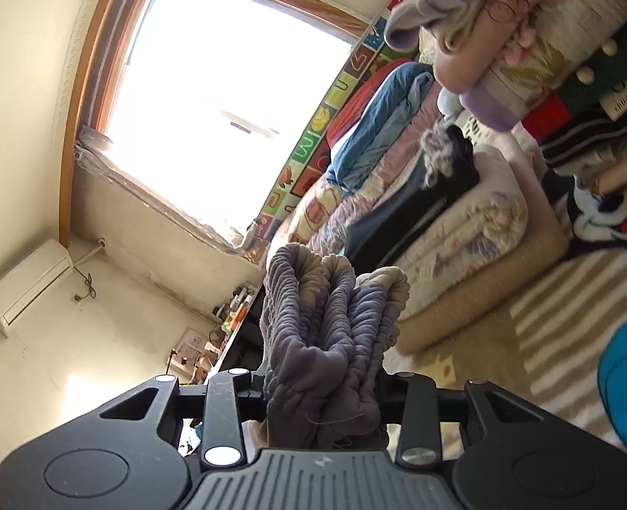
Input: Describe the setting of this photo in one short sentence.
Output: It is a bright room with a large window and piles of folded fabric.
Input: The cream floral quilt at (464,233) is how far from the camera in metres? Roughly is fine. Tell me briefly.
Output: 0.3 m, roughly.
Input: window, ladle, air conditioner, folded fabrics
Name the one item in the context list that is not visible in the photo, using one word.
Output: Ladle
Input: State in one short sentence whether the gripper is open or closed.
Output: The gripper is partly open, with its jaws on either side of a bundled grey fabric item.
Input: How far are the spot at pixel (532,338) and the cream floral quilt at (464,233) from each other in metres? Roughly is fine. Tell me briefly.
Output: The distance is about 0.1 m.
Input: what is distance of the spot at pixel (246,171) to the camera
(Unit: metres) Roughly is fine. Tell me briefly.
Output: About 1.9 m from the camera.
